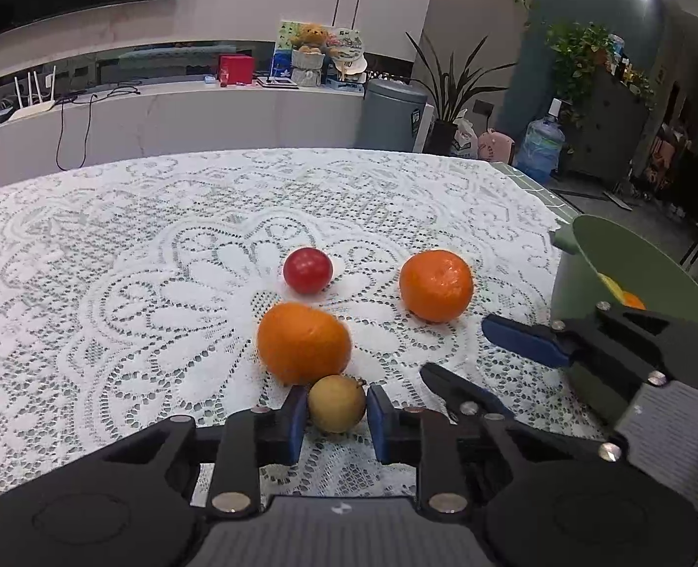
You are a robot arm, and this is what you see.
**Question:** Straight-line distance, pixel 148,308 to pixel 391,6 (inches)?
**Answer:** 75.3 inches

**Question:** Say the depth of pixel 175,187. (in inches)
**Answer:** 12.8 inches

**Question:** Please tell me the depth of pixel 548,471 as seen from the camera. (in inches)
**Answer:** 2.4 inches

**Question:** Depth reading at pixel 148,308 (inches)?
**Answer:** 7.9 inches

